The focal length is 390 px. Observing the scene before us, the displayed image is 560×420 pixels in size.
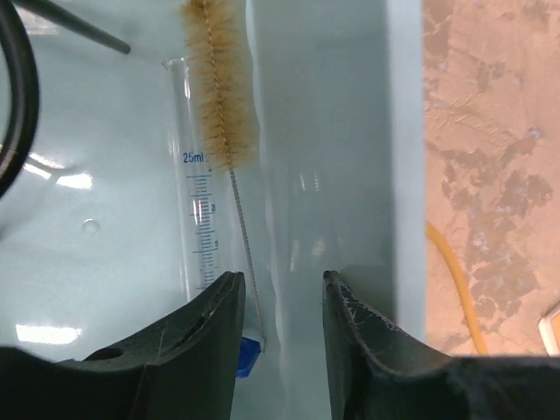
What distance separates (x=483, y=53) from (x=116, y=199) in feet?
0.898

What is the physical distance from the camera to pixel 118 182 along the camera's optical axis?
216mm

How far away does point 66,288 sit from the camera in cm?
21.7

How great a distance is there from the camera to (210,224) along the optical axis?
233 mm

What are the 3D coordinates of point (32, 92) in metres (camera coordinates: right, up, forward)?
(-0.057, 0.027, 0.092)

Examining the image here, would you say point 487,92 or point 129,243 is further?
point 487,92

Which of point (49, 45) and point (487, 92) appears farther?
point (487, 92)

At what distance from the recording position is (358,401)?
0.241 ft

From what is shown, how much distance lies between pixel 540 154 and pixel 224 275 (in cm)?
31.2

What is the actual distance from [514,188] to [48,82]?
33.6 cm

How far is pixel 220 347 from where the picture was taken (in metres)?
0.111

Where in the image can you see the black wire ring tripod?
[8,128]

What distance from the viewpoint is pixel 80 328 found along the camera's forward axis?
0.222 m

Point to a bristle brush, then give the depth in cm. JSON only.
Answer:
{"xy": [216, 93], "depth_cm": 19.6}

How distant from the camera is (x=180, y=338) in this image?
0.083 m

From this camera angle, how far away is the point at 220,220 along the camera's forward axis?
234 mm

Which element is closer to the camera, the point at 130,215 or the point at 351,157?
the point at 351,157

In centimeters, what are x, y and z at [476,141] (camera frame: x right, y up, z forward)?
(15.3, 5.3, 29.3)

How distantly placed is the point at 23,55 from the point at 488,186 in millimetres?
313
